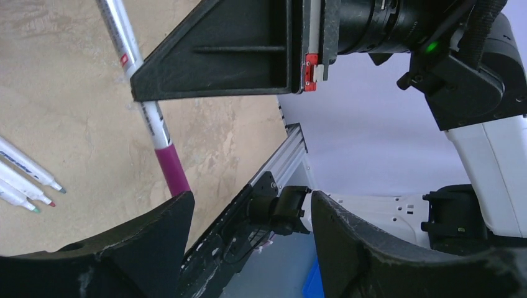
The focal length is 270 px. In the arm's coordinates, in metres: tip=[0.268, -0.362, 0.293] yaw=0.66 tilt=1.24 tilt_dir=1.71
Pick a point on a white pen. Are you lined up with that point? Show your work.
White pen: pixel (10, 152)
Spot straight below the gripper: (63, 188)
Error right in the image ~ -0.049 m
Error up in the image ~ 0.037 m
Image right, in the arm's axes = (cos(yaw), sin(yaw)) = (cos(0.66), sin(0.66)) = (0.790, 0.613)
Image up, in the arm's axes = (-sin(yaw), cos(yaw)) = (-0.613, 0.790)
Move = error right * image right + error up * image up = -0.049 * (0.790, 0.613) + 0.037 * (-0.613, 0.790) = (-0.061, -0.001) m
Target = tip + move = (0.268, -0.362) + (-0.061, -0.001) = (0.207, -0.363) m
Length of the move = sqrt((-0.061)**2 + (-0.001)**2) = 0.061 m
Lined up (within 0.02 m)? 0.061 >= 0.02, so no
